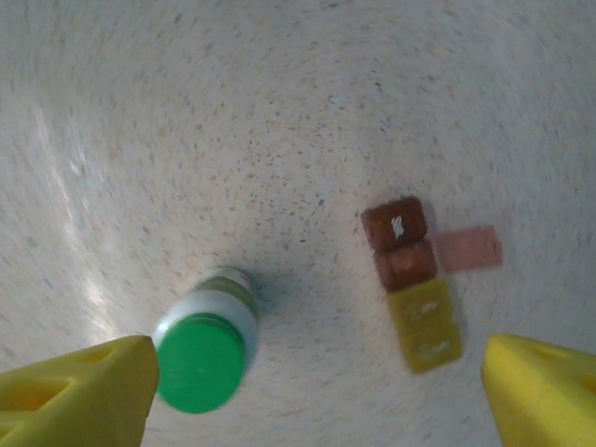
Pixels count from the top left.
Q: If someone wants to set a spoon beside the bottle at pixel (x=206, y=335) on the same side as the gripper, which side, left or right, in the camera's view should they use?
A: Right
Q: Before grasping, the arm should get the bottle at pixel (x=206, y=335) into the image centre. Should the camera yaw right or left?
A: Left
